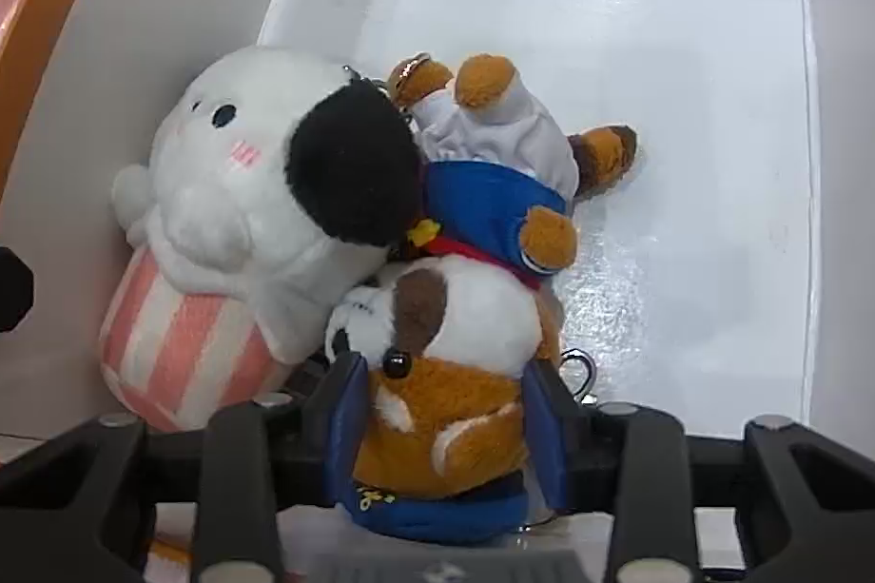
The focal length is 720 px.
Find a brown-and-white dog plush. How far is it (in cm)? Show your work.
Position in the image: (446, 335)
Edges: (419, 261), (467, 490)
Size in the image = sqrt((467 - 419)^2 + (490 - 261)^2) = 234 px
True size: about 5.6 cm
Distance = focal length * true size / size in the image = 720 * 5.6 / 234 = 17.2 cm
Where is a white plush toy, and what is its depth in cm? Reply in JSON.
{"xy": [277, 188], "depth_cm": 17.0}
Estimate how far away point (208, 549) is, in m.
0.061
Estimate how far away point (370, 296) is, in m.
0.175
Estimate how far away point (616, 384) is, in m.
0.214
